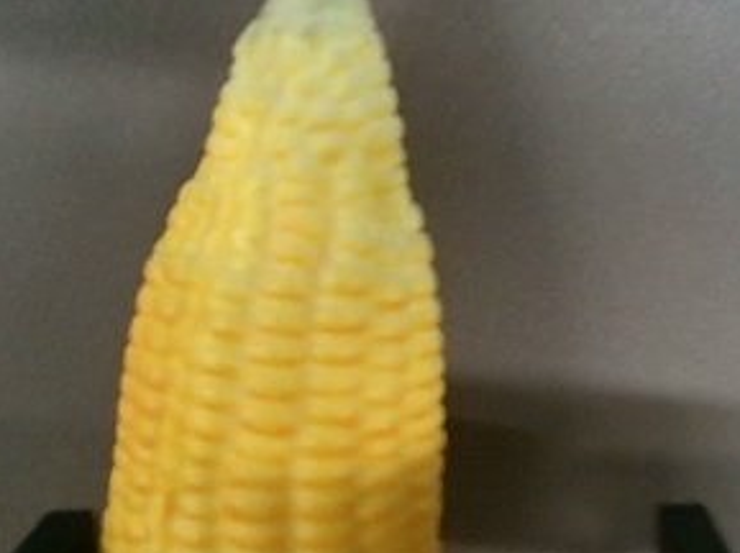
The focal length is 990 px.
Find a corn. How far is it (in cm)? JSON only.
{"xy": [272, 510], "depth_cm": 11.6}
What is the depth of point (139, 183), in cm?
14.6
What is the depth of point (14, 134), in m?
0.144
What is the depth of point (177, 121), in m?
0.143
